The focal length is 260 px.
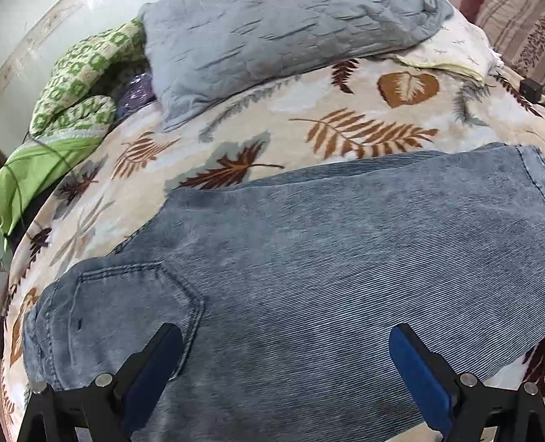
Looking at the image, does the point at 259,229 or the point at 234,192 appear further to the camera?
the point at 234,192

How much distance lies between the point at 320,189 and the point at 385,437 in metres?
0.189

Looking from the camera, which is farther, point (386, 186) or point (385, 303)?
point (386, 186)

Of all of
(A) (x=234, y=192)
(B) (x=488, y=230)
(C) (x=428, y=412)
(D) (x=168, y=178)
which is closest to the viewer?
(C) (x=428, y=412)

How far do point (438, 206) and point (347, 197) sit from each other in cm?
7.6

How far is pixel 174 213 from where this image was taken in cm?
23.7

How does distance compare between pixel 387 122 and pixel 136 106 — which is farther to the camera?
pixel 136 106

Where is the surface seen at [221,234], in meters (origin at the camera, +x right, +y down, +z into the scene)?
(-0.043, 0.011, 0.212)

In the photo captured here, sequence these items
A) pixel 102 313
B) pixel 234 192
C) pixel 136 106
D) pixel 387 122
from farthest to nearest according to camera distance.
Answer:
pixel 136 106, pixel 387 122, pixel 234 192, pixel 102 313

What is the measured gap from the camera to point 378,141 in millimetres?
271

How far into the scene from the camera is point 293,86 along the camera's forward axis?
0.410 meters

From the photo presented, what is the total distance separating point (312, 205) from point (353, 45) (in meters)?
0.398

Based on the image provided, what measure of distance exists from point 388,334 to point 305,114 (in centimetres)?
30.6

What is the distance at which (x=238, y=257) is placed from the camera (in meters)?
0.196

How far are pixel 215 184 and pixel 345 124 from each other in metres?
0.180

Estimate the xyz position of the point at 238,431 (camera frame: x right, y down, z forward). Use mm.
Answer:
(-22, 122, 113)

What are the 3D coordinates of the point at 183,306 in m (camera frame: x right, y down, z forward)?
(-0.068, 0.063, 0.179)

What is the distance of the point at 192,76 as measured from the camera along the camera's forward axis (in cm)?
40.4

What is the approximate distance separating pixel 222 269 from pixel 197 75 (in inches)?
15.18

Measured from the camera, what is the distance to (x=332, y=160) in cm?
26.0

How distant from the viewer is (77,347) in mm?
147

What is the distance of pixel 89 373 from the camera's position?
0.456 ft

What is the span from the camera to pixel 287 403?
12.3 cm
